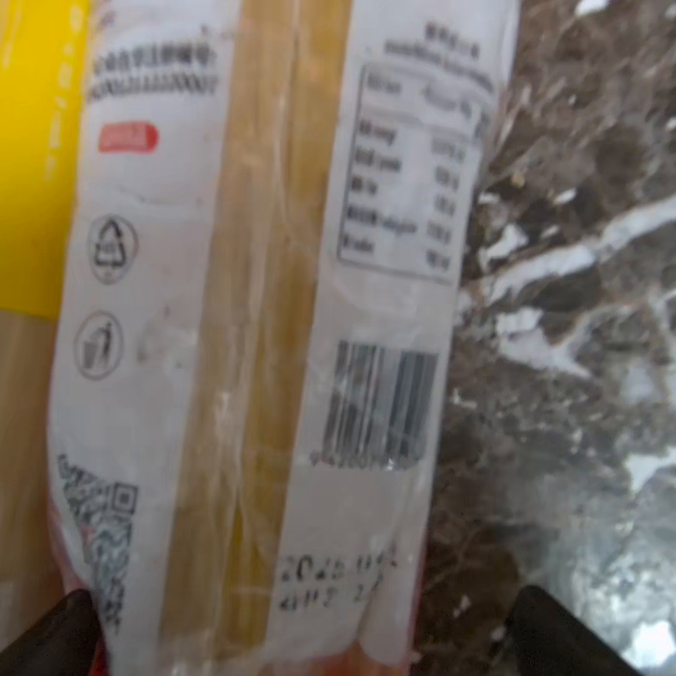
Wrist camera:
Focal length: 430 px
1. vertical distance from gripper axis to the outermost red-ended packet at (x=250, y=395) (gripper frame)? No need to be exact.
Up by 5 cm
